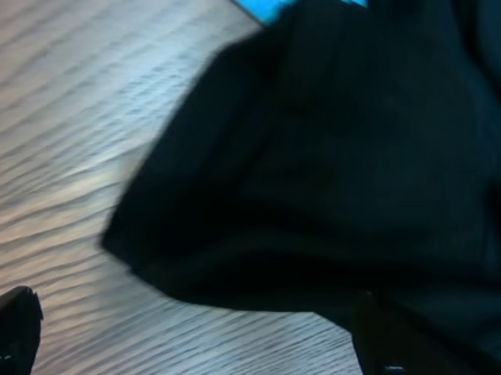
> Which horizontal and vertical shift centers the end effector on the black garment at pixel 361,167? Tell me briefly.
About 0.070 m to the right and 0.003 m up.
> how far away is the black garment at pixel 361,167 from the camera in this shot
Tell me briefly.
Roughly 0.164 m from the viewpoint.
